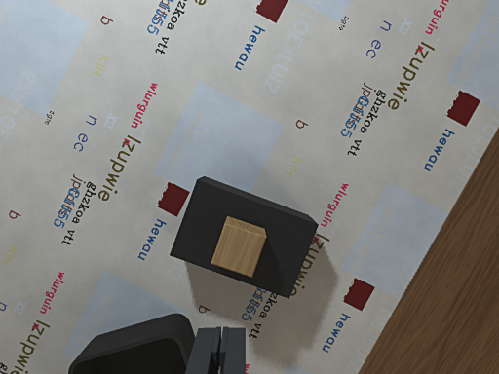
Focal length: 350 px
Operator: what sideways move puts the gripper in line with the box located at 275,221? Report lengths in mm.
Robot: Best guess: 39 millimetres right.
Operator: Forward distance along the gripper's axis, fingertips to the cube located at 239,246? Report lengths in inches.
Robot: Roughly 6.4 inches.
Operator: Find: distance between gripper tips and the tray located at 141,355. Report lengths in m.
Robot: 0.325 metres from the fingertips.
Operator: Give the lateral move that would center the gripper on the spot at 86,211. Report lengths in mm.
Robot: Roughly 174 millimetres left.
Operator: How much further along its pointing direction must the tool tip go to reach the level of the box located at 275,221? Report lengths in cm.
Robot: Roughly 20.2 centimetres.
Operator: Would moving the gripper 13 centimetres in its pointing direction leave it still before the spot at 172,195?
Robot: yes
